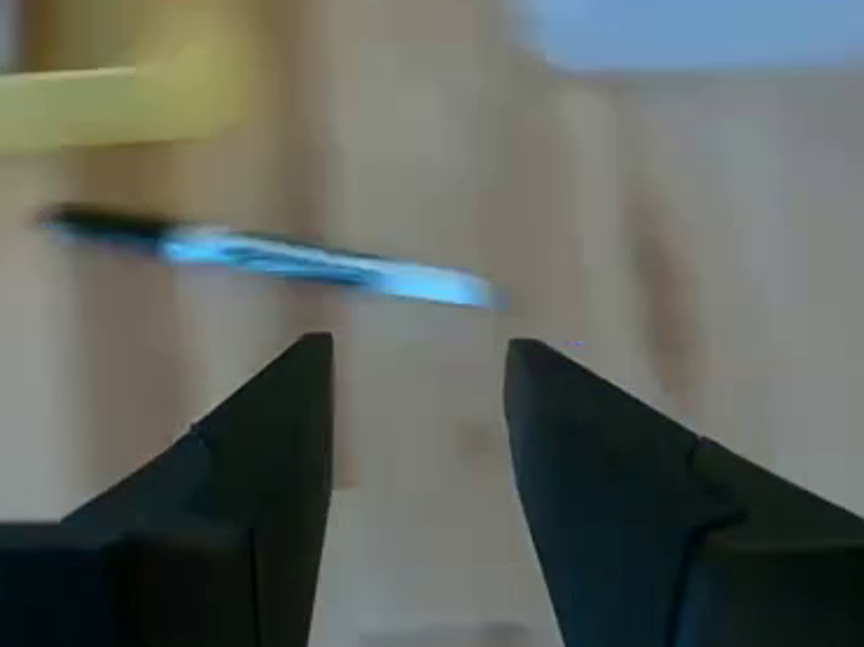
Ignoring sideways offset, the blue marker at [180, 241] is ahead of the fingertips along the gripper's pointing direction by 13cm.
To line up with the blue marker at [180, 241], the gripper must shift left.
